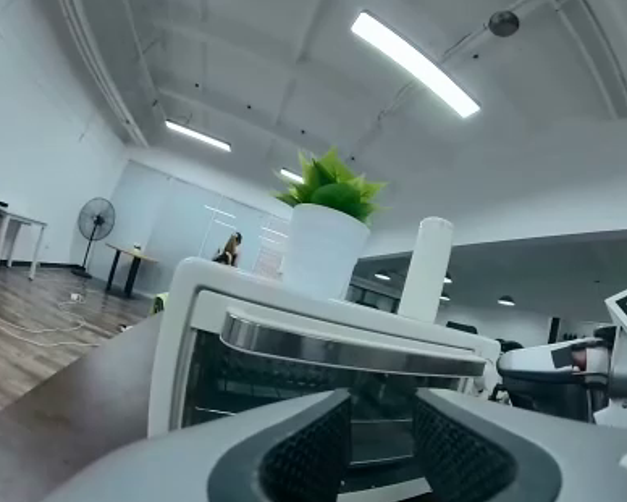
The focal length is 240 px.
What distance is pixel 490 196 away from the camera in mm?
2525

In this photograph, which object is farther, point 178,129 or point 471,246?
point 178,129

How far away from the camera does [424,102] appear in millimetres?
2749

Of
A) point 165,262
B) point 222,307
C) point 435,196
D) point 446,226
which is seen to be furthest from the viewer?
point 165,262

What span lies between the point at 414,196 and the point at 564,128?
272.0 cm

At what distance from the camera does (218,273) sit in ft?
0.60

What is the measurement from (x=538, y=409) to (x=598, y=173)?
107.32 inches

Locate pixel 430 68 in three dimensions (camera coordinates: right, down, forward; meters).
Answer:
(0.783, -1.409, 1.480)

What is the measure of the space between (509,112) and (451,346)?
11.017 ft

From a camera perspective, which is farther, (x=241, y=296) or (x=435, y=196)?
(x=435, y=196)

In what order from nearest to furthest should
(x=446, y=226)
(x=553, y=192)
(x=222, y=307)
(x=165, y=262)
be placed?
1. (x=222, y=307)
2. (x=446, y=226)
3. (x=553, y=192)
4. (x=165, y=262)

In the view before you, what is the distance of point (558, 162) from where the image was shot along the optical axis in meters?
1.69

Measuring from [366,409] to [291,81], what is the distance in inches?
163.43

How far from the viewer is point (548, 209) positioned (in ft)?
5.62

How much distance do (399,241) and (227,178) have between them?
3.77 m

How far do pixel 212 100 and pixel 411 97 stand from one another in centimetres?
352.8

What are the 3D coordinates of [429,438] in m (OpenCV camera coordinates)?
(0.041, 0.074, 0.071)

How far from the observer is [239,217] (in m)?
5.21

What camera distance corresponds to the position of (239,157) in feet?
17.36

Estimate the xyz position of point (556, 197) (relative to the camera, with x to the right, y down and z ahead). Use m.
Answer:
(2.345, -0.620, 1.648)

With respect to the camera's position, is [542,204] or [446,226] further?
[542,204]

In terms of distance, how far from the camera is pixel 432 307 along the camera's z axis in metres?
0.34

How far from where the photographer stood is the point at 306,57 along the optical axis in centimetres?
288.1
